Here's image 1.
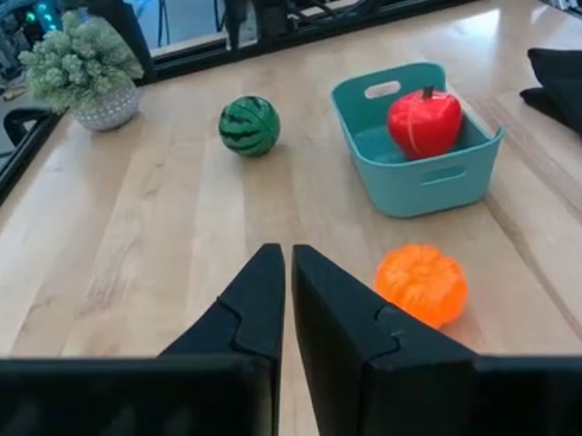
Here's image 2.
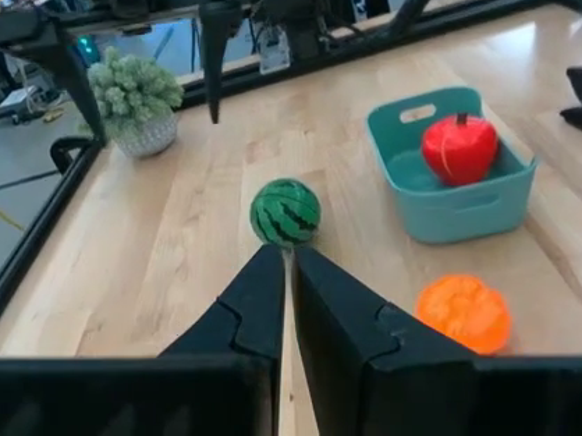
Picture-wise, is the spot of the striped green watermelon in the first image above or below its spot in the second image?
Above.
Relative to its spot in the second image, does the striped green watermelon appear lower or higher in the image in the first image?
Higher.
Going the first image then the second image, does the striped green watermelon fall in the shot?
Yes.
